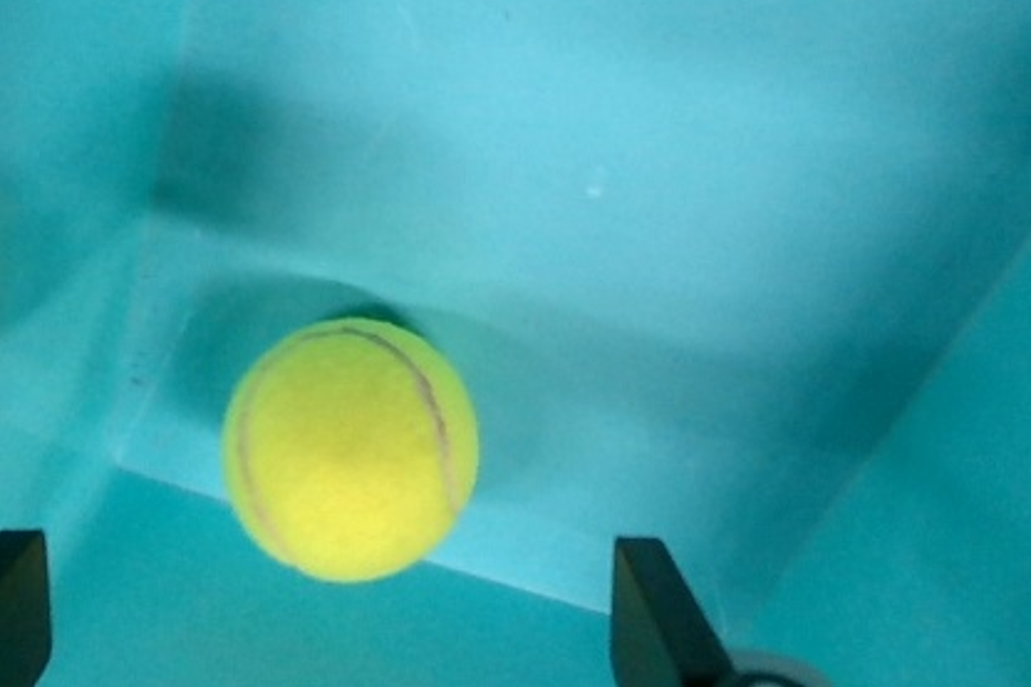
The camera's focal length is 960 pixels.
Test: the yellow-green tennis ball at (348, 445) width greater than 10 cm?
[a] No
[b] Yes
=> a
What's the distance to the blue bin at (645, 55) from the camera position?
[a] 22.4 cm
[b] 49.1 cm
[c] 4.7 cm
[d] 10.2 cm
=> a
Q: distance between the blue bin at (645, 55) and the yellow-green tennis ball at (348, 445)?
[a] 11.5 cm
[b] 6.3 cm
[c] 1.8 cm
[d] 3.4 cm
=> a
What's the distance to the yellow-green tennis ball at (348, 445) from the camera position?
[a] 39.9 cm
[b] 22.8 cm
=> b
